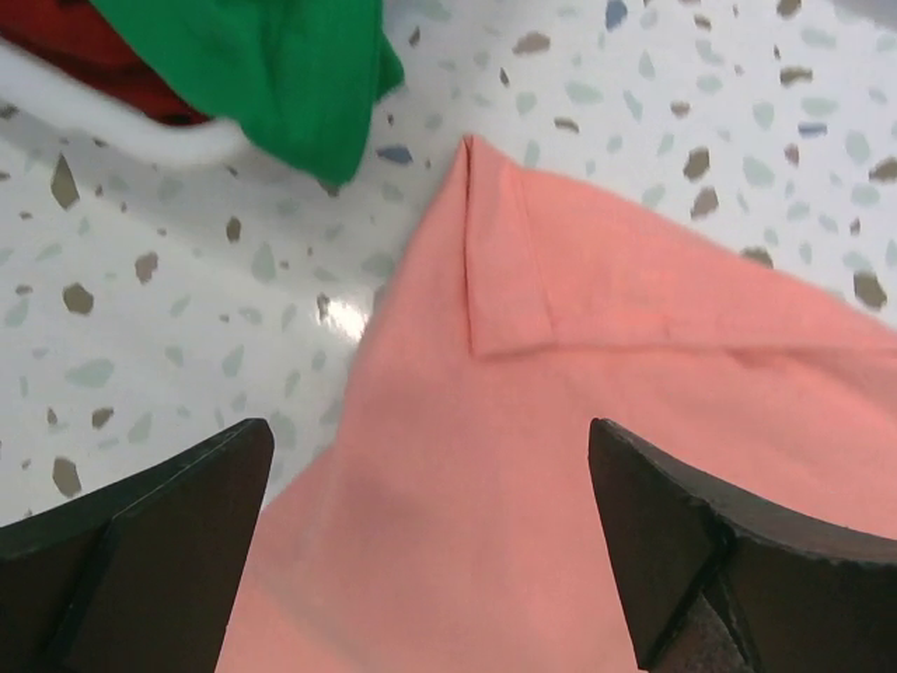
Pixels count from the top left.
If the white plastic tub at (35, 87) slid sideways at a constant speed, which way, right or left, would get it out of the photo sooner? Left.
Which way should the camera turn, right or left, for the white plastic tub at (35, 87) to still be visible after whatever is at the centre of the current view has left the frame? Left.
